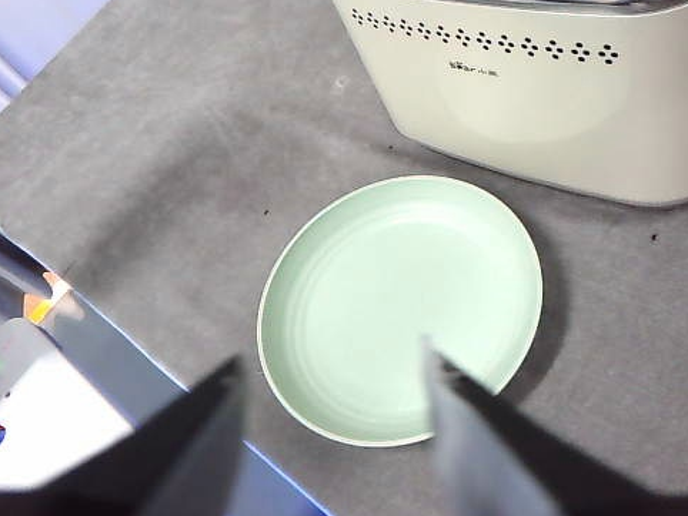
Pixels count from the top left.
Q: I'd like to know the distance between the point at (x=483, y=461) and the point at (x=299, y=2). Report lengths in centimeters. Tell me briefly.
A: approx 67.2 centimeters
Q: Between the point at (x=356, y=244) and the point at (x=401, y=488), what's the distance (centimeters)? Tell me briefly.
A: Somewhere around 18.1 centimeters.
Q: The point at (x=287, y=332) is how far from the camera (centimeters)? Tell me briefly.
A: About 47.4 centimeters.
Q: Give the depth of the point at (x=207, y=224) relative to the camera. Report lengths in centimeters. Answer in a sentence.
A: The depth is 57.4 centimeters.
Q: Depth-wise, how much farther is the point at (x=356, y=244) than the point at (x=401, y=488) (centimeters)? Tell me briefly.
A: Close to 10.0 centimeters.
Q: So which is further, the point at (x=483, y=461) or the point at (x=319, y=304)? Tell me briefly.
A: The point at (x=319, y=304), I'd say.
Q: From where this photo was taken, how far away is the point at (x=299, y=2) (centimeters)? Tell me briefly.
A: About 69.2 centimeters.
